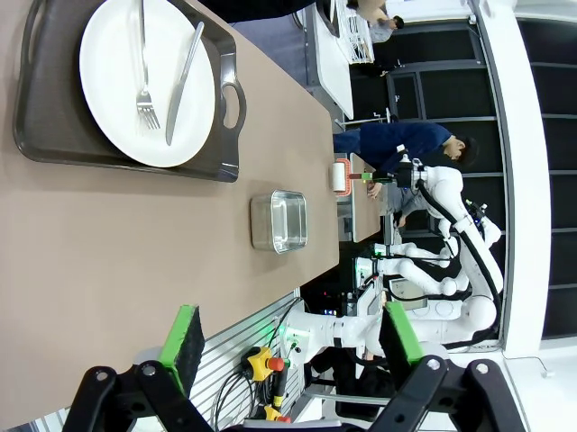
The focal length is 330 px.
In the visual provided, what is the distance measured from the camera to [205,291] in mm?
507

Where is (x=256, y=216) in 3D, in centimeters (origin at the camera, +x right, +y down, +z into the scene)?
(-6.0, -0.9, 63.5)

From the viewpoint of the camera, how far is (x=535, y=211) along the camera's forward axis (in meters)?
3.336

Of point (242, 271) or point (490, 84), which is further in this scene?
point (490, 84)

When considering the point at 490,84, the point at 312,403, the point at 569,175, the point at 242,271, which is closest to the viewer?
the point at 242,271

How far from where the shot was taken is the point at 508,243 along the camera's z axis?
366.3cm

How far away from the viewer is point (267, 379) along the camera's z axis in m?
0.938

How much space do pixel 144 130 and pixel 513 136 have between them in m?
4.411

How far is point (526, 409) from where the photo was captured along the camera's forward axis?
230.3cm

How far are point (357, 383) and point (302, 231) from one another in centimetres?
187.7

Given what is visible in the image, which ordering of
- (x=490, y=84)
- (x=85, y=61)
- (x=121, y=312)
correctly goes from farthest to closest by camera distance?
(x=490, y=84)
(x=121, y=312)
(x=85, y=61)

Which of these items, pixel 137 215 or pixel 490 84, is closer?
pixel 137 215

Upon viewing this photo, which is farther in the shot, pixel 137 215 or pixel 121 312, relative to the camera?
pixel 137 215

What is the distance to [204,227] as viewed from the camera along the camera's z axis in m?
0.513

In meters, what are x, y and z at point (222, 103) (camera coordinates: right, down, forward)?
(-0.117, -0.213, 0.556)

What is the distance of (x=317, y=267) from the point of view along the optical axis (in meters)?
1.009

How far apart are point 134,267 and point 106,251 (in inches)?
1.92

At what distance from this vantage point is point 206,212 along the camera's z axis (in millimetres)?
521

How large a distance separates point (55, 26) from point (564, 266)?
5028 mm

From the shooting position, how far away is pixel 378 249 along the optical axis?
277.7cm

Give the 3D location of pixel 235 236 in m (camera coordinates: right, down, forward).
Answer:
(-0.096, 0.028, 0.599)

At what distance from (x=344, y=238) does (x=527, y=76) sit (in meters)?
3.661

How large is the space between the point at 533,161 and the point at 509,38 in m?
1.760
